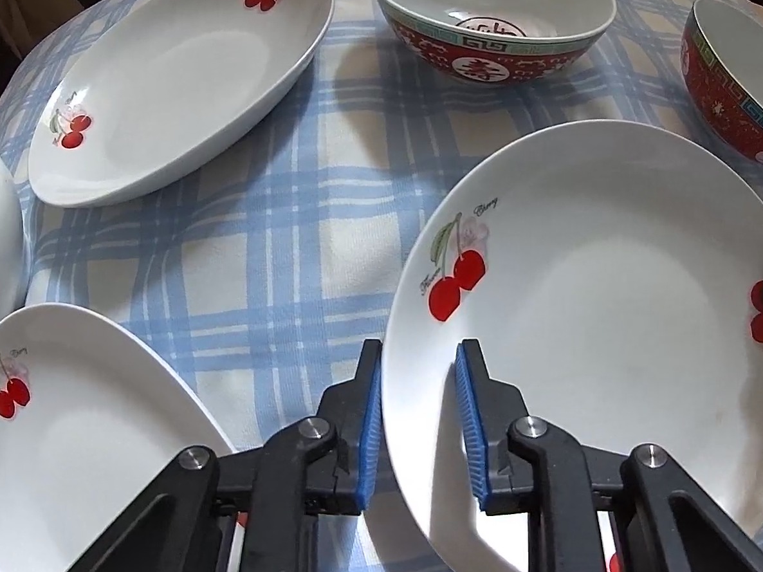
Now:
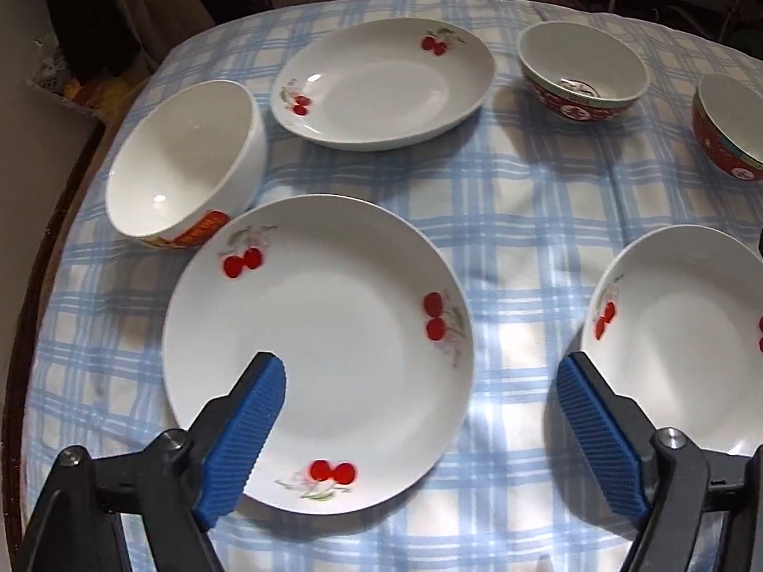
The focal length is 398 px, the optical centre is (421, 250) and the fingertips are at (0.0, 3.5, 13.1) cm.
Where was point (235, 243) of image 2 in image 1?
out of view
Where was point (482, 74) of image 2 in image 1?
[309, 25]
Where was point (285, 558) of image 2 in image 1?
out of view
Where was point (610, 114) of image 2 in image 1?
[547, 66]
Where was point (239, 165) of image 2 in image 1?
out of view
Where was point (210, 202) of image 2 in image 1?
out of view
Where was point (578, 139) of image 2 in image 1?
[491, 116]
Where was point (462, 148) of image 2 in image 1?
[267, 168]
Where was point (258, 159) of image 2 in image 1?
out of view
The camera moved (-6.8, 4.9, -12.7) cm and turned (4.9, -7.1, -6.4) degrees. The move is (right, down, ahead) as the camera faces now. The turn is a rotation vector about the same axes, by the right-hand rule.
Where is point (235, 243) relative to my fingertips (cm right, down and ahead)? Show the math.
Same point in image 1: out of view, so can't triangulate
Estimated depth ≈ 23.7 cm
Right of the camera ≈ -12.0 cm
Down from the camera ≈ -0.5 cm
From the fingertips = (right, down, depth) − fingertips = (-12.0, -0.5, 23.7) − (0.0, 3.5, 13.1) = (-12.0, -4.0, 10.6) cm
If I closed now, would that point be between the fingertips? no
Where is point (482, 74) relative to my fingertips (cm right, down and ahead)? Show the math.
Same point in image 1: (309, 25)
Lens distortion: too large to triangulate
Estimated depth ≈ 30.4 cm
Right of the camera ≈ 5.0 cm
Down from the camera ≈ -14.5 cm
From the fingertips = (right, down, depth) − fingertips = (5.0, -14.5, 30.4) − (0.0, 3.5, 13.1) = (5.0, -18.0, 17.3) cm
If I closed now, would that point be between the fingertips? no
